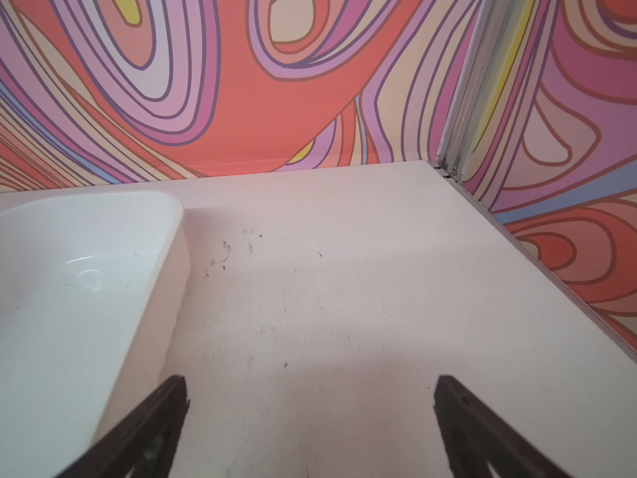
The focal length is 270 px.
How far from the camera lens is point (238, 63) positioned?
0.353 metres

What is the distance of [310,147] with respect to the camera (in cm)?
43.3

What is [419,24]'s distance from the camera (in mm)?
360

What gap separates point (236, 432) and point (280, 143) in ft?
1.188

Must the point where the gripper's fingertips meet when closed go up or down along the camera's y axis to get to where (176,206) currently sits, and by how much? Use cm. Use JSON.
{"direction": "up", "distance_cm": 7.6}

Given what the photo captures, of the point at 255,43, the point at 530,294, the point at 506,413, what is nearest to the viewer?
the point at 506,413

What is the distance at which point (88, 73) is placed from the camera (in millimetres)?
334

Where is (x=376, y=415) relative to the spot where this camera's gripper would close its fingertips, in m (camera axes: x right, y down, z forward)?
(0.041, 0.054, 0.077)

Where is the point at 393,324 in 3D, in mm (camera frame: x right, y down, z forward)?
(59, 64, 219)

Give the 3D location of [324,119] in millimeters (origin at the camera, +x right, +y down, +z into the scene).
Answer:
(7, -172, 411)

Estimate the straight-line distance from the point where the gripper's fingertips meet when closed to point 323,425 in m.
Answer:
0.092

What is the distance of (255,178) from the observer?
39.5 cm

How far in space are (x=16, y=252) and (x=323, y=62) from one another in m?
0.386

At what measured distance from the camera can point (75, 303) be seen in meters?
0.221

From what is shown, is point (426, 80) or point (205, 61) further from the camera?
point (426, 80)

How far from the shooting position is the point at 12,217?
0.701ft

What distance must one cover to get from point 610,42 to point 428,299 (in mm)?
275

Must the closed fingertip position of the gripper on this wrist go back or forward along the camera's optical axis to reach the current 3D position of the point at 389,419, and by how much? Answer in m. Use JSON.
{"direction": "forward", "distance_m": 0.075}

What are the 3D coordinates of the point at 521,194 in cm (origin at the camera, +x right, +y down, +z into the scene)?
(26.3, -5.4, 36.0)

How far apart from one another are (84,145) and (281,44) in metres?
0.316

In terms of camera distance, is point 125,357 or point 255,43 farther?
point 255,43

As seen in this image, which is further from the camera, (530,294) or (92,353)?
(530,294)

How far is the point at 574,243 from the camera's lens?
303mm

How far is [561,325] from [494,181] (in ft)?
0.785

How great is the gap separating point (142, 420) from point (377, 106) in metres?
0.437

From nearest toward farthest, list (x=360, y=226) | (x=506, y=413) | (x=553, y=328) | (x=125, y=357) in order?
(x=125, y=357), (x=506, y=413), (x=553, y=328), (x=360, y=226)

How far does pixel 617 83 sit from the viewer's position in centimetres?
25.3
